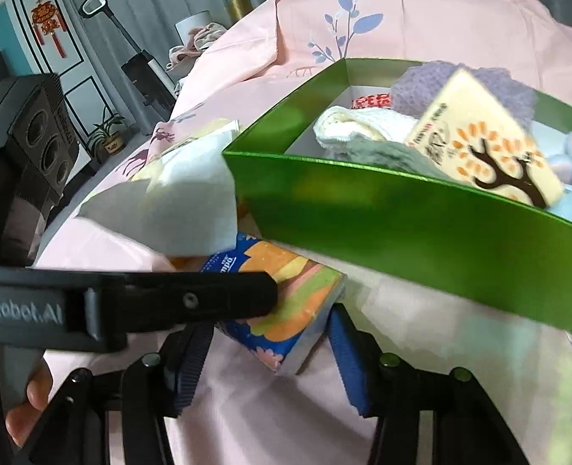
measured depth of the purple knit at pixel x=423, y=89 (mm) ... 126
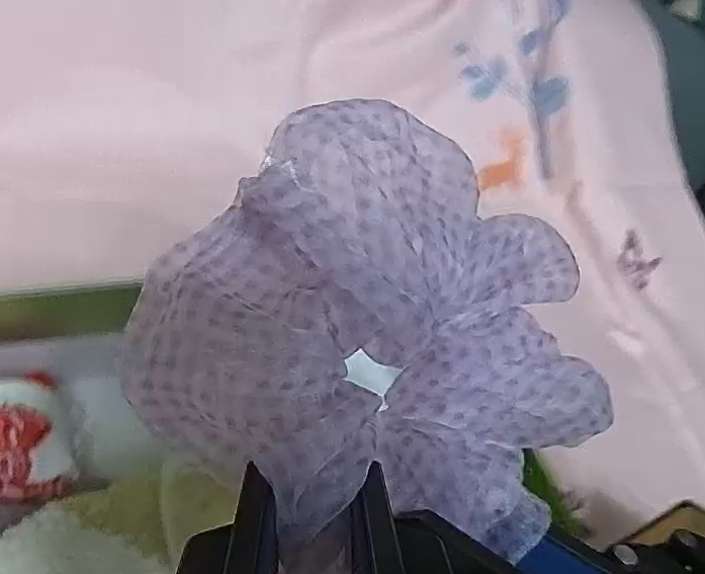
measured depth of the pink cloth at pixel x=19, y=31 (mm) ... 337
